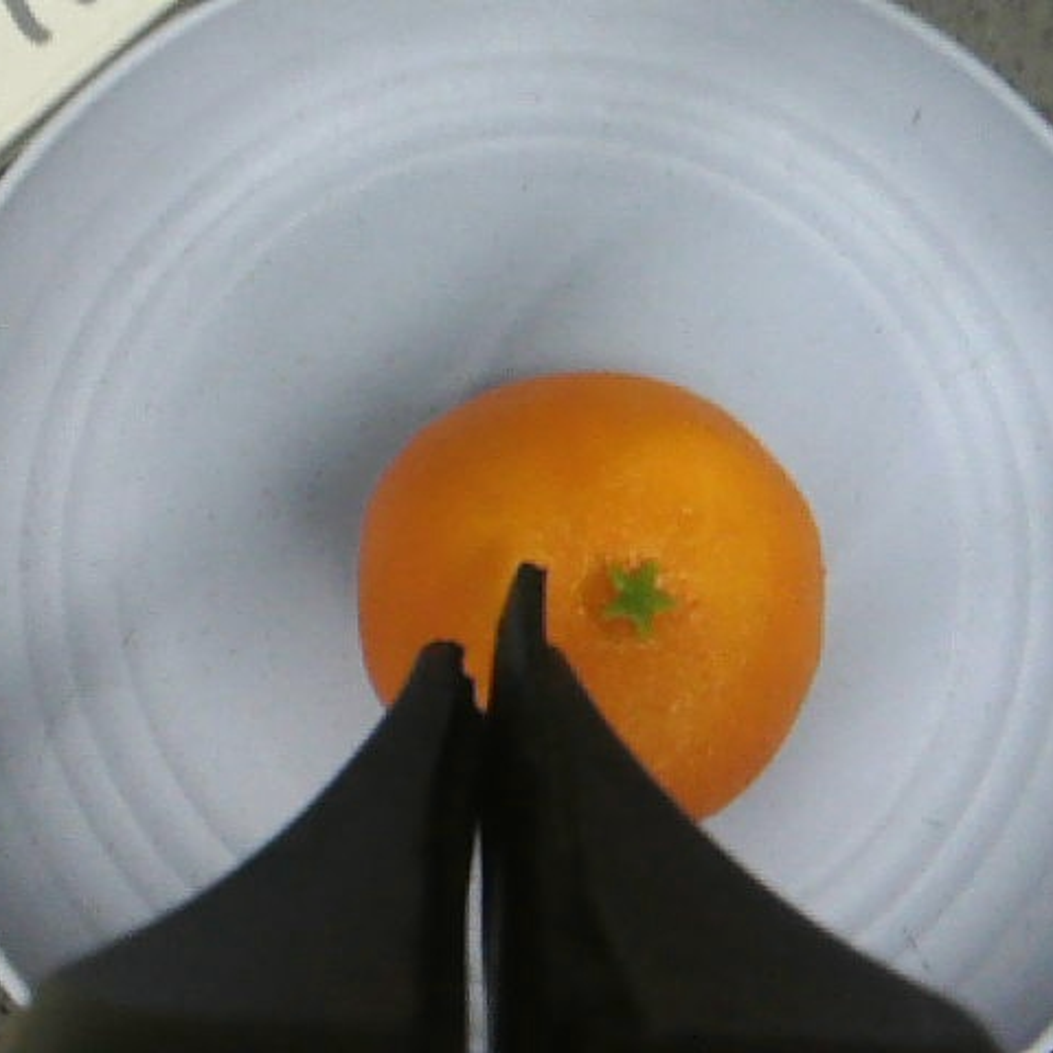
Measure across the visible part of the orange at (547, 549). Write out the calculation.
Actual size ≈ 7.2 cm
Edge pixels: (378, 485), (819, 652)
Size in the image = √((819 − 378)² + (652 − 485)²) = 472 px
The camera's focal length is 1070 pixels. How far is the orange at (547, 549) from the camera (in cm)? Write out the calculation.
Depth = focal length × actual size ÷ size in the image = 1070 × 7.2 ÷ 472 = 16.3 cm
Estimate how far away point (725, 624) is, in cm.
15.0
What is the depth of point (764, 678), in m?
0.153
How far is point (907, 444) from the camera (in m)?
0.214
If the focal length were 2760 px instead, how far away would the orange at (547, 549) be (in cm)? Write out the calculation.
Depth = focal length × actual size ÷ size in the image = 2760 × 7.2 ÷ 472 = 42.1 cm
